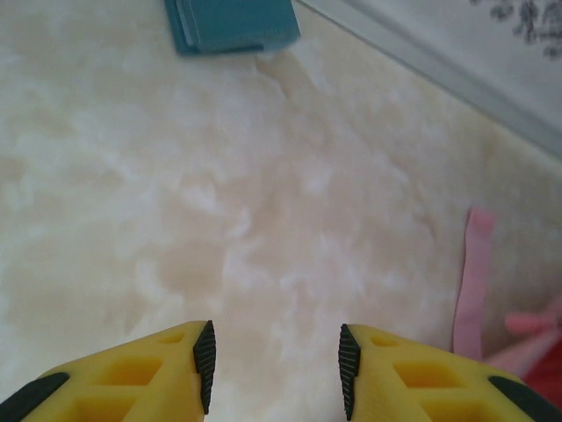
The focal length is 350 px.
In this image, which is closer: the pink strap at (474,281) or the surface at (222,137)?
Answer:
The surface at (222,137)
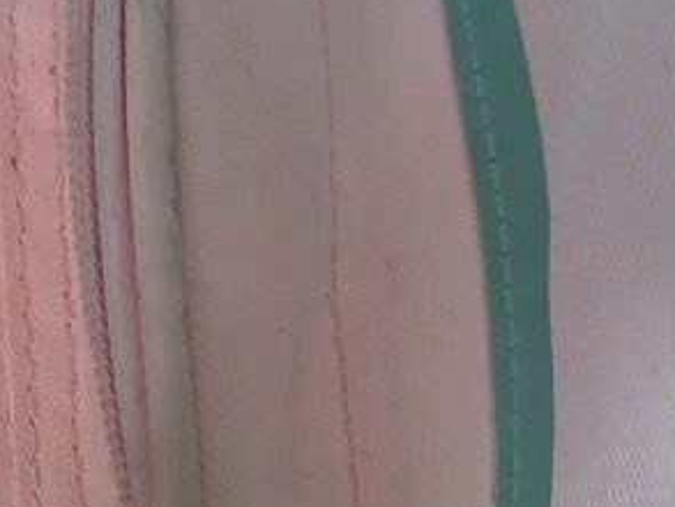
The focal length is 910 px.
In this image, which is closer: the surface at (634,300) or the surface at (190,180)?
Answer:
The surface at (190,180)
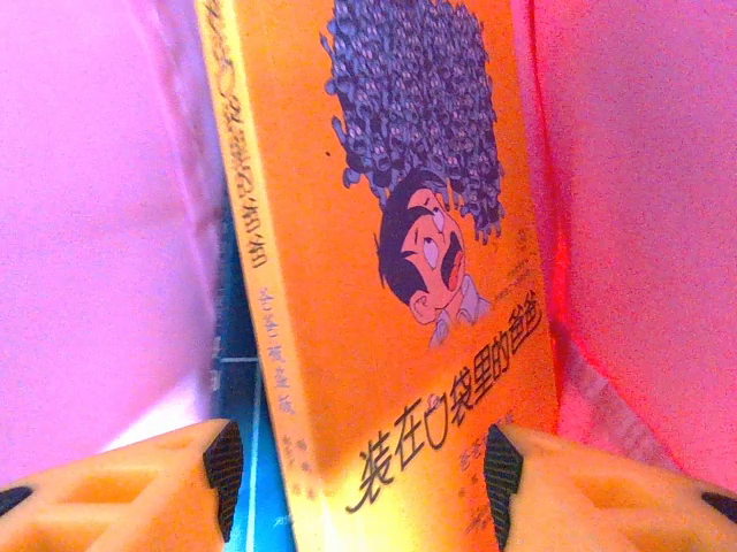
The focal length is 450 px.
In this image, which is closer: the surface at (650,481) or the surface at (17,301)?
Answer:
The surface at (650,481)
